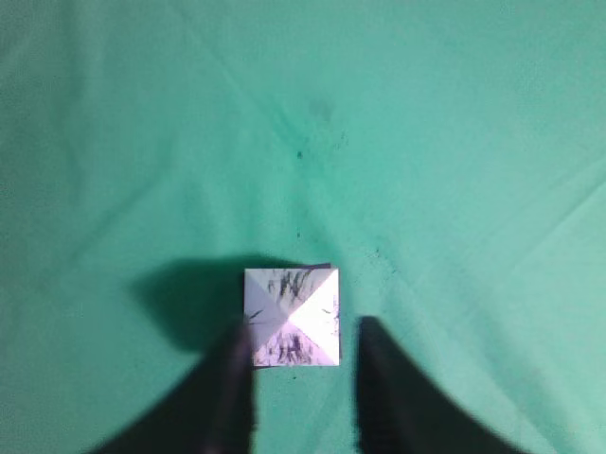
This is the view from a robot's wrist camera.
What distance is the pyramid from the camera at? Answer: 29.2 cm
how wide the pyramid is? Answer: 5.8 cm
